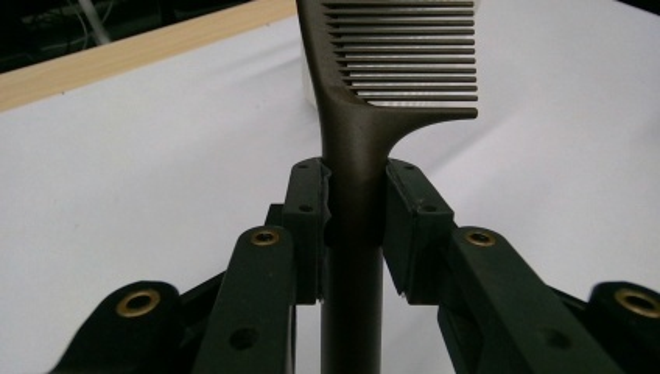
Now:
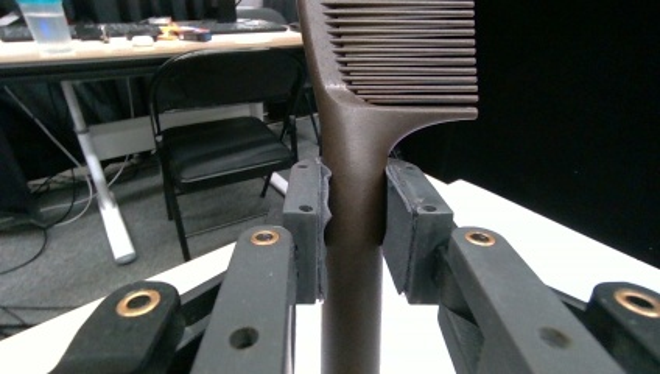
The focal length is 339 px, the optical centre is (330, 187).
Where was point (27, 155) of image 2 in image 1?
out of view
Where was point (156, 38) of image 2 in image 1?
out of view
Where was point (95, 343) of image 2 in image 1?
on the gripper
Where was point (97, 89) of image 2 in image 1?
out of view
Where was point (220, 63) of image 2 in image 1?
out of view
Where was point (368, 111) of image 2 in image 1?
moved
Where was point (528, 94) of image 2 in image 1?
out of view
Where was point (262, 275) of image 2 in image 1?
on the gripper
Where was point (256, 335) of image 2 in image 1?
on the gripper
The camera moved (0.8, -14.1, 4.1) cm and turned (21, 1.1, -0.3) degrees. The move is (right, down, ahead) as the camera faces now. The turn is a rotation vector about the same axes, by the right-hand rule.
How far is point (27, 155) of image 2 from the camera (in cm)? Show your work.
Same point in image 1: out of view, so can't triangulate
Depth by eye: about 139.4 cm
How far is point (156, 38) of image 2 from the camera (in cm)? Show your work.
Same point in image 1: out of view, so can't triangulate
Depth by eye: about 106.4 cm
